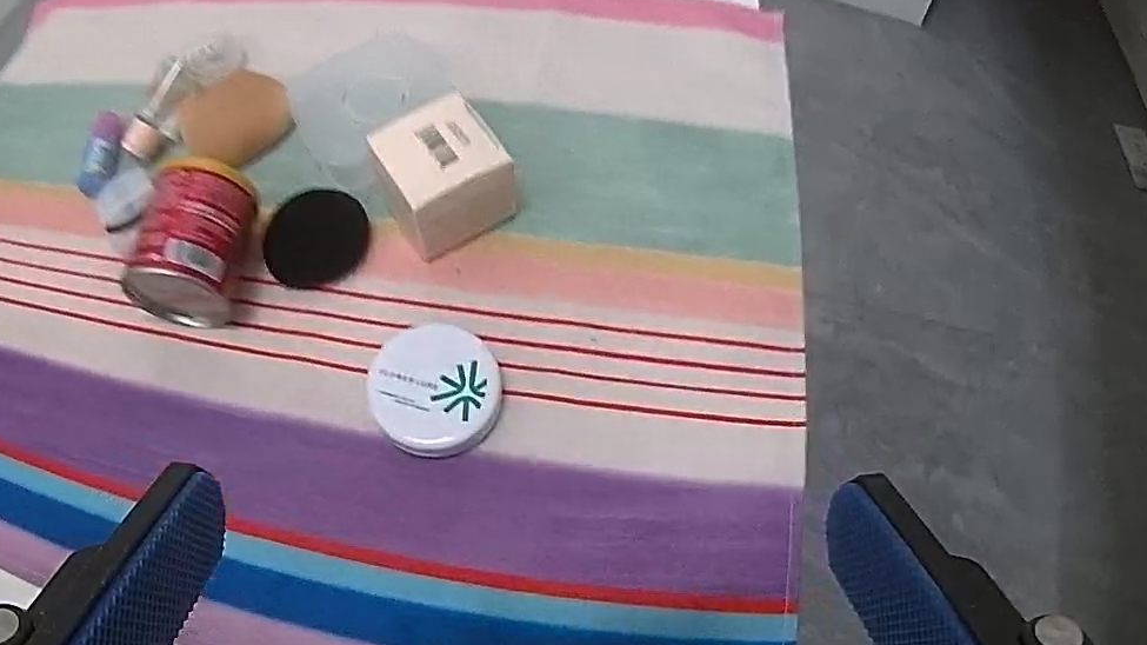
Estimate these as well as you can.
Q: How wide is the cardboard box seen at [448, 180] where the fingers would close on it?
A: 56 millimeters
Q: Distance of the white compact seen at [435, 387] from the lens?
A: 291 millimeters
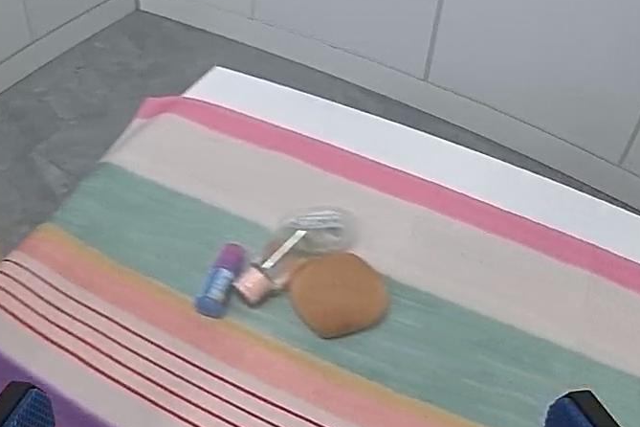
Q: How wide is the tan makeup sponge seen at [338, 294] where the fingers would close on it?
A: 63 millimeters
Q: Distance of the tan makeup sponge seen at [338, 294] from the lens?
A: 394 millimeters
